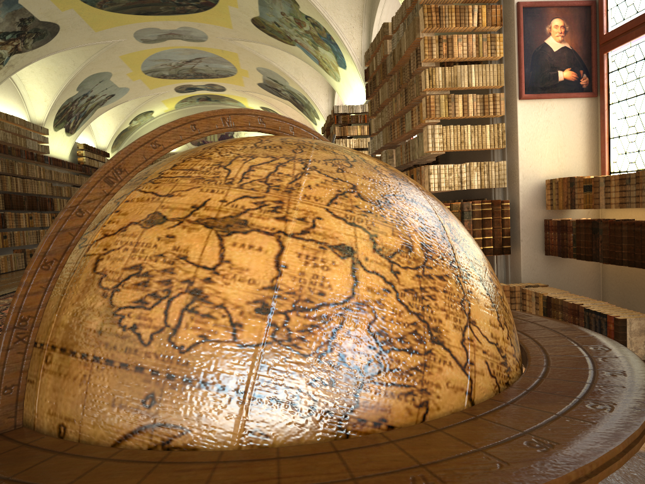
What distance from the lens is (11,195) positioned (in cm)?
1723

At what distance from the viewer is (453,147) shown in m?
5.89

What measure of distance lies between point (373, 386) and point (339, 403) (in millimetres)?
47

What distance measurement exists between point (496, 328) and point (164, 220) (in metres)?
0.50

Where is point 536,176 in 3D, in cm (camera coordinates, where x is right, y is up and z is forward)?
(230, 82, 598)

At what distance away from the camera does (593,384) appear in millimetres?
781

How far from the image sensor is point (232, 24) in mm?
17233

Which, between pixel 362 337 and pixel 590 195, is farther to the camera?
pixel 590 195

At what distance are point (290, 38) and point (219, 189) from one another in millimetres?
16849

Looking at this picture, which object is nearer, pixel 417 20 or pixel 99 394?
pixel 99 394

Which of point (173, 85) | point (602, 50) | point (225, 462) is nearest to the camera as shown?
point (225, 462)

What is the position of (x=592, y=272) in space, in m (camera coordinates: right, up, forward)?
(2.95, -0.21, 6.11)

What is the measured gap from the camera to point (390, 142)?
25.8 ft

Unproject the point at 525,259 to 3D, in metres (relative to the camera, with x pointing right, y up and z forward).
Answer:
(2.19, -0.07, 6.03)

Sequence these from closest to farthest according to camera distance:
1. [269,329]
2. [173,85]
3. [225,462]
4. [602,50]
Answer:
[225,462], [269,329], [602,50], [173,85]

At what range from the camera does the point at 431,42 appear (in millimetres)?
5786

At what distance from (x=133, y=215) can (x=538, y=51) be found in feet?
19.9

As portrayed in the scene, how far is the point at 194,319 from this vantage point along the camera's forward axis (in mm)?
667

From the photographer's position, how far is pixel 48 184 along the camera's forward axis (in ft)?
66.2

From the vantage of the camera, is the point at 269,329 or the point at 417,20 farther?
the point at 417,20

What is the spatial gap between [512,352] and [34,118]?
2304 centimetres

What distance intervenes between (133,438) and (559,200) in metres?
5.62

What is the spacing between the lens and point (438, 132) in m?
5.85
